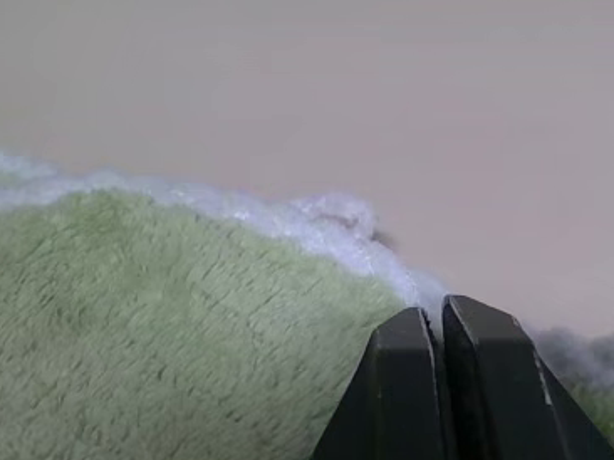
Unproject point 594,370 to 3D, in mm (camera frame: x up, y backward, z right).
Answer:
(-19, -85, 39)

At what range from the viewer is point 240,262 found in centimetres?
11.2

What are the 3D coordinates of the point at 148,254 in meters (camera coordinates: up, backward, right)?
(-0.004, -0.114, -0.026)

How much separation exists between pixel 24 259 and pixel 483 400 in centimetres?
8.1

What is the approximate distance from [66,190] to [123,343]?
0.118ft

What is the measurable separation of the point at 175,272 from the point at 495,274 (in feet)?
0.18

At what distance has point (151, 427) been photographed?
0.298ft

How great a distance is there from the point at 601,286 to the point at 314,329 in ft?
0.18

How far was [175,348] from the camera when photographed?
101 mm

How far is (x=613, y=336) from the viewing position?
98 mm

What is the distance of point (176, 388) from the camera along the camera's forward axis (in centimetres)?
9.6

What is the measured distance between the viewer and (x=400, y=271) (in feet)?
0.35

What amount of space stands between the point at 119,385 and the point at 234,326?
0.02 meters

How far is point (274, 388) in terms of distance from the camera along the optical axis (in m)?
0.09

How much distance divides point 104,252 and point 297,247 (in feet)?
0.11

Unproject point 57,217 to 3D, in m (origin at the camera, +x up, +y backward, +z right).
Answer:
(0.002, -0.119, -0.043)

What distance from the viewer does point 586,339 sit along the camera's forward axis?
0.10m

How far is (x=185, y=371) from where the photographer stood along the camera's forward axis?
0.10 m
